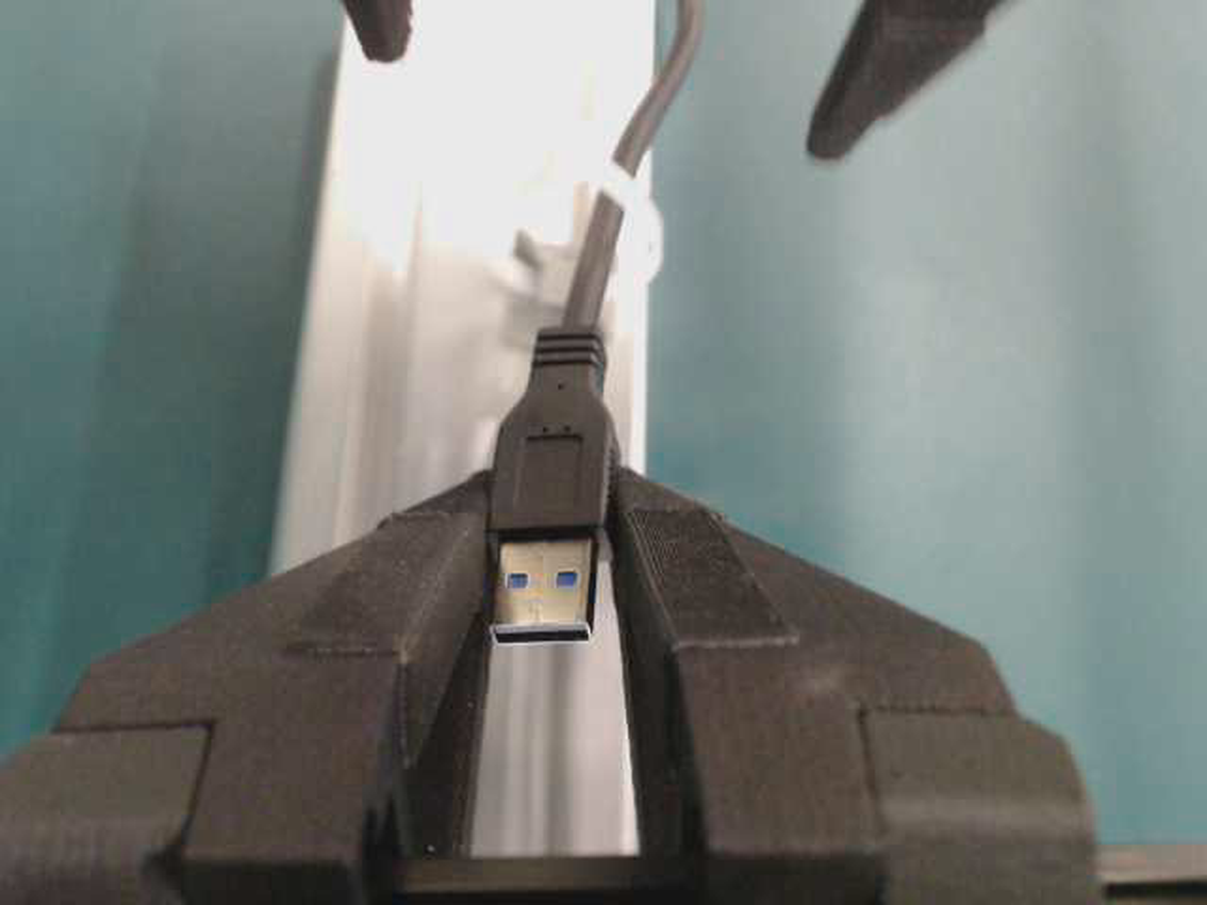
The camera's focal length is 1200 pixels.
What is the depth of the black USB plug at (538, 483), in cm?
15.1
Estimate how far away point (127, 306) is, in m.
0.237
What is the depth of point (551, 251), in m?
0.205
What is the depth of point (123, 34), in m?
0.258
